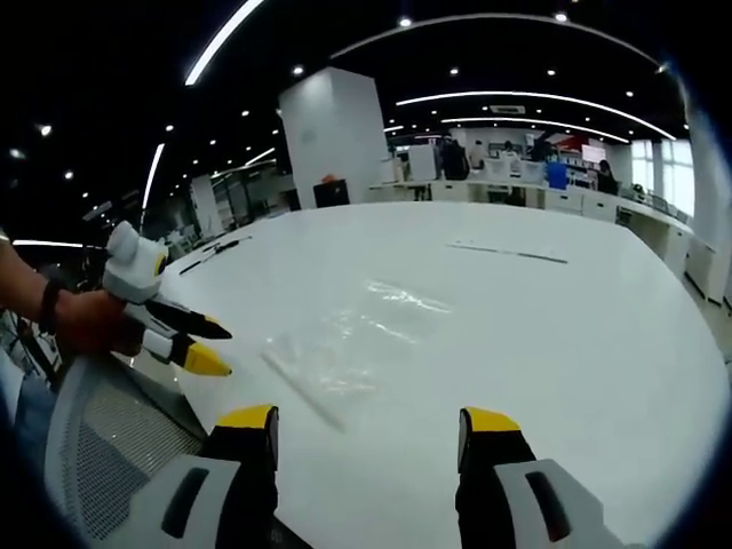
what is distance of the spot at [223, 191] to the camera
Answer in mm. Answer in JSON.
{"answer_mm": 4171}
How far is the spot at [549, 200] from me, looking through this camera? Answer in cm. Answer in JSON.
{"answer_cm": 158.2}
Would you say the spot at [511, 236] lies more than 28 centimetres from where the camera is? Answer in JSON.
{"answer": true}
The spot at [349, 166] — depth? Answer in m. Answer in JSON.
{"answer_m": 2.291}
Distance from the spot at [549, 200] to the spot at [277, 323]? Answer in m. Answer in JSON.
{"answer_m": 2.306}
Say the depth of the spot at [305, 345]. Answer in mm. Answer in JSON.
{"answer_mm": 310}
